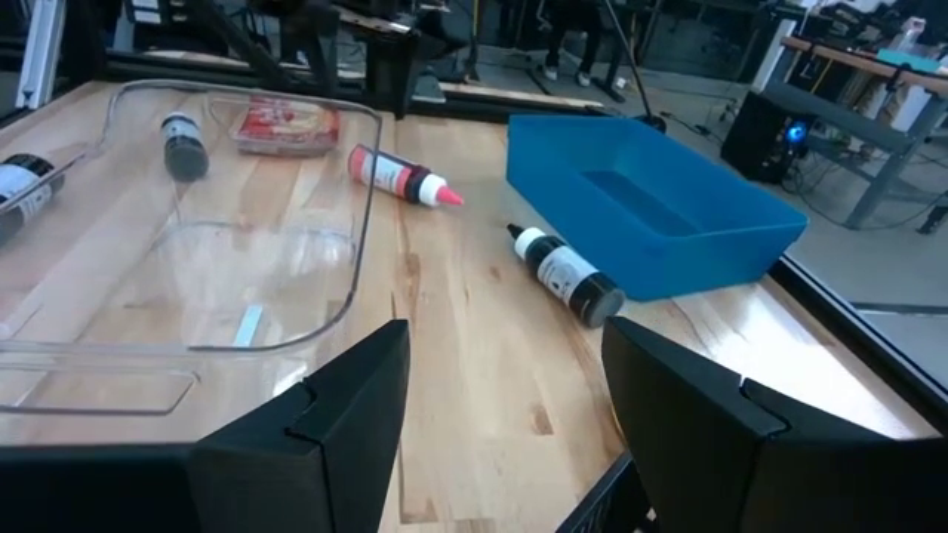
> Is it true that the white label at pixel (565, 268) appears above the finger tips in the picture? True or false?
True.
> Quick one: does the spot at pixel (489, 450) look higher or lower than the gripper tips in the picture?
Lower.
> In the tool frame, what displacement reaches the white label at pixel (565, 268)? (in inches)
right by 2.3 / down by 2.9 / forward by 9.4
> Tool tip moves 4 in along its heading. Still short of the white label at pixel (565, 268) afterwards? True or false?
True.
